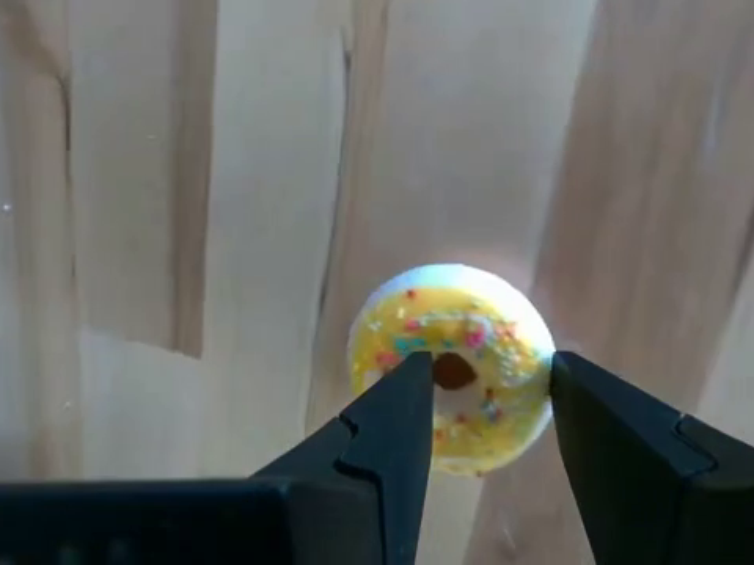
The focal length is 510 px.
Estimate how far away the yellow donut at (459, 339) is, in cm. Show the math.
Real size ≈ 4.7 cm
Edges: (377, 289), (539, 435)
Size in the image = √((539 − 377)² + (435 − 289)²) = 218 px
Distance from the camera = focal length × real size ÷ size in the image = 510 × 4.7 ÷ 218 = 11.0 cm
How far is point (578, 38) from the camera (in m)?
0.104
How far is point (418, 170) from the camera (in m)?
0.119
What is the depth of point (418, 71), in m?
0.114
